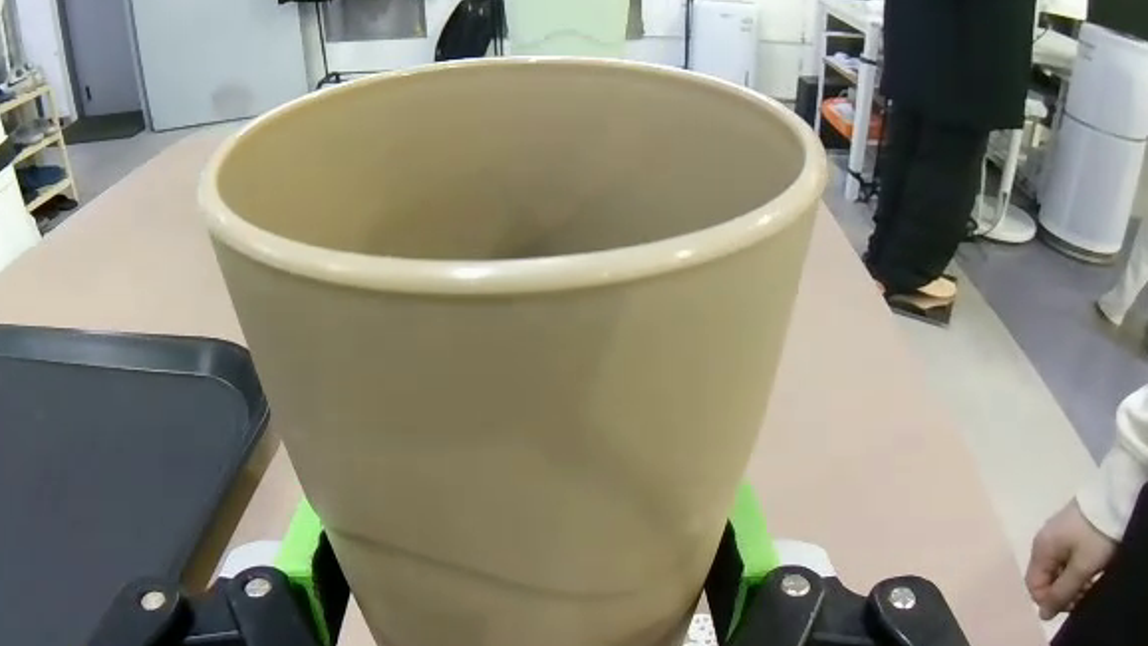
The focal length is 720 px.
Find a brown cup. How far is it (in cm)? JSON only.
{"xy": [527, 360], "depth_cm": 6.5}
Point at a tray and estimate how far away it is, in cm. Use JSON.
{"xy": [60, 466], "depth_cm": 26.0}
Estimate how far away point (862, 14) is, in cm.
248.7
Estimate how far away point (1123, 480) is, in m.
0.33
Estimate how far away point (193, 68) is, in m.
3.85
